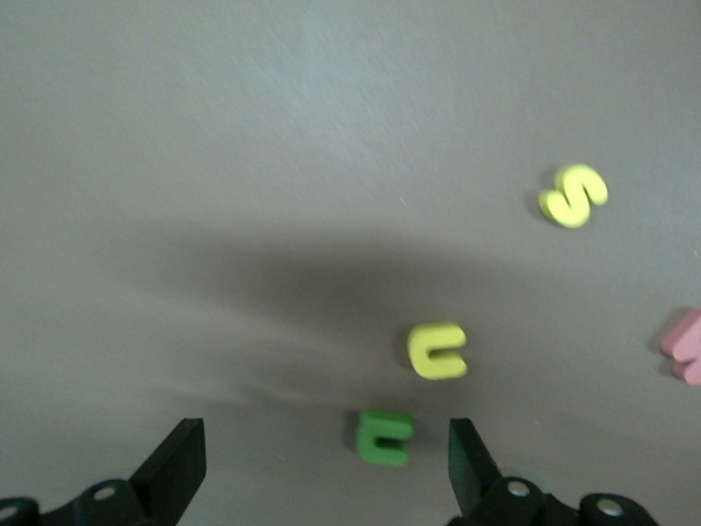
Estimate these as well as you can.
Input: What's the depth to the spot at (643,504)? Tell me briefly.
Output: Close to 21.9 cm.
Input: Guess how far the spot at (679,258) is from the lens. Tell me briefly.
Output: Approximately 19.1 cm.
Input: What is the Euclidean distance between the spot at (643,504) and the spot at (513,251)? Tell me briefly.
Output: Around 15.6 cm.
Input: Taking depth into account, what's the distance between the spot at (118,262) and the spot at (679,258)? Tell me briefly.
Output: 24.9 cm or so.
